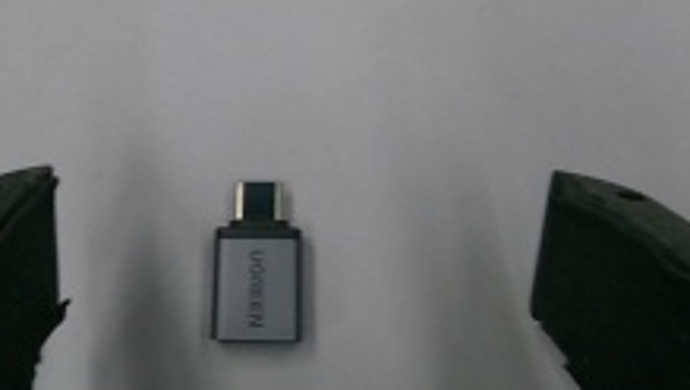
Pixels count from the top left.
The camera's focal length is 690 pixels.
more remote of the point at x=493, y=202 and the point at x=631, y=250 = the point at x=493, y=202
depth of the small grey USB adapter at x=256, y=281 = 11.1cm
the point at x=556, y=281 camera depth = 9.4cm
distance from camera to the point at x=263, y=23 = 12.8cm
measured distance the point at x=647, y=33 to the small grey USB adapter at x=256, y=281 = 8.4cm
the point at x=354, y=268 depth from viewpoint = 11.9cm
